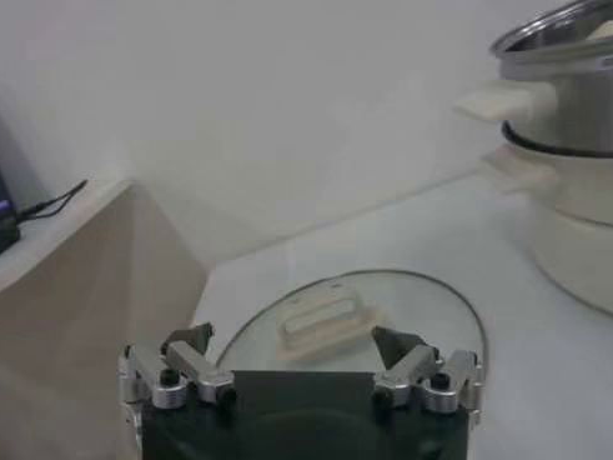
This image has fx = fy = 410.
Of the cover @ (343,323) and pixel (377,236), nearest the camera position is the cover @ (343,323).
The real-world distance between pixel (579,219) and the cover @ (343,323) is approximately 209 mm.
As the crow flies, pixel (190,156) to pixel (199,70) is 131 mm.
